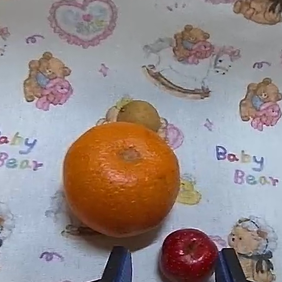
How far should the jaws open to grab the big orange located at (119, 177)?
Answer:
Best guess: 4.8 cm.
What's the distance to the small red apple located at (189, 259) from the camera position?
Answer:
The small red apple located at (189, 259) sits about 12.8 cm away.
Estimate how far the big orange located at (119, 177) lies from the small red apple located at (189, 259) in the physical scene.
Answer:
That's roughly 4.4 cm.
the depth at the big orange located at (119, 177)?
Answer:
It's 12.1 cm away.
